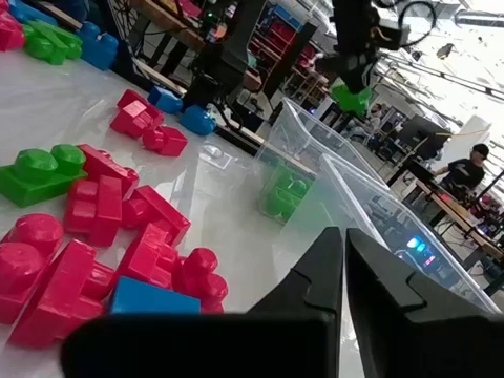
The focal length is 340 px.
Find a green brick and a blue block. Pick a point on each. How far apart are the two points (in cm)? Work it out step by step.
Green brick: at (34, 180), depth: about 27.8 cm
Blue block: at (99, 43), depth: about 59.9 cm
Offset across the image: about 28.9 cm
Depth offset = 59.9 - 27.8 = 32.1 cm
Distance = sqrt(offset across the image^2 + depth offset^2) = sqrt(28.9^2 + 32.1^2) = 43.2 cm
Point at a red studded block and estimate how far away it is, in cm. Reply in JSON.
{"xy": [5, 277], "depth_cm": 19.2}
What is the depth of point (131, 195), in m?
0.338
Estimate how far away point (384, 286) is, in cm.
6.7
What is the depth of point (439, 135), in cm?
388.4
